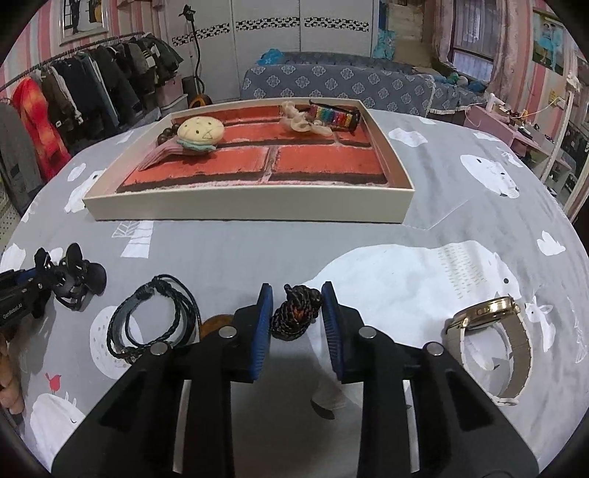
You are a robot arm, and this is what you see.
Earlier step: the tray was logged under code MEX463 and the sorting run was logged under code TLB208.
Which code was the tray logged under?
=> The tray was logged under code MEX463.
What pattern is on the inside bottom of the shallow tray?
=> It has a red brick pattern.
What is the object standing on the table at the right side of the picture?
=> A wristwatch
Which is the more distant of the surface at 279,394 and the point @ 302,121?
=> point @ 302,121
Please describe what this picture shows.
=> A gripper reaches over a table with a grey patterned cover holding small accessories and a shallow tray, with clothes on a rack and a bed in the room behind.
